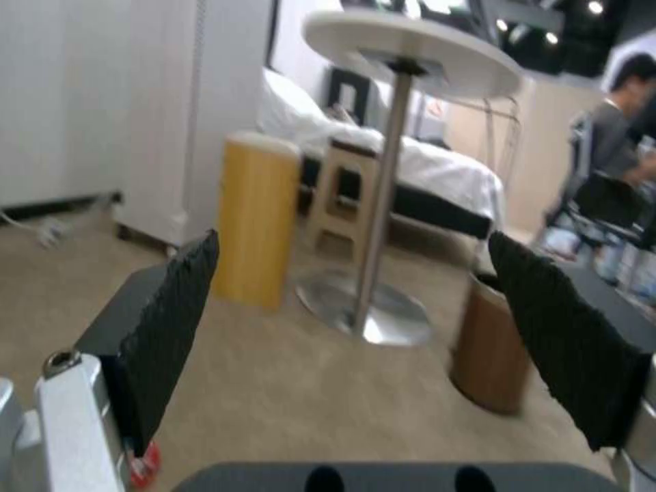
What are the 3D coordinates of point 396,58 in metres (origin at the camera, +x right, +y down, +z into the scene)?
(0.238, -0.489, 1.159)

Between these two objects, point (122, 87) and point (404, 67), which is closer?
point (404, 67)

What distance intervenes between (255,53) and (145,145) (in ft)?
1.959

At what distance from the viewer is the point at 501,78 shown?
3.620 ft

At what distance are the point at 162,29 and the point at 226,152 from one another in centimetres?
45.3

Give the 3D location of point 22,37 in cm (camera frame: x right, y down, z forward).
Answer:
(-108.9, -55.1, 118.1)

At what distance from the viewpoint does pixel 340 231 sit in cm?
189.0

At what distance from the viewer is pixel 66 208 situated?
1.450m

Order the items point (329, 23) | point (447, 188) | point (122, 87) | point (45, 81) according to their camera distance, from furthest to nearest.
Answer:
point (447, 188) > point (122, 87) > point (45, 81) > point (329, 23)

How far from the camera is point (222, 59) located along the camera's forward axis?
52.71 inches

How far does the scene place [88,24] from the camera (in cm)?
139.6

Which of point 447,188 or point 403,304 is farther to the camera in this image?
point 447,188

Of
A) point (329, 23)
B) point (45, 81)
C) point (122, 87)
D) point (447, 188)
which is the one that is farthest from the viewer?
point (447, 188)

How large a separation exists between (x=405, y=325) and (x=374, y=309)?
0.453ft

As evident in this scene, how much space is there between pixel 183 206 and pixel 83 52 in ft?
2.260

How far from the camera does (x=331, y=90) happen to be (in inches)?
210.92

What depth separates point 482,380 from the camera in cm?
97.2

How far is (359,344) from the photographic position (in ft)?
3.699

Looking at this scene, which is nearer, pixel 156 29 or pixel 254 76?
pixel 156 29

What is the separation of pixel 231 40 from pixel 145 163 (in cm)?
51.2

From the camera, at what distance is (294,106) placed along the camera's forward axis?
7.861 feet

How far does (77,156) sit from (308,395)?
134.5 cm

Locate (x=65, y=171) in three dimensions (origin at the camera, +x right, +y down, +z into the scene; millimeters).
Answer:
(-1126, -233, 1413)
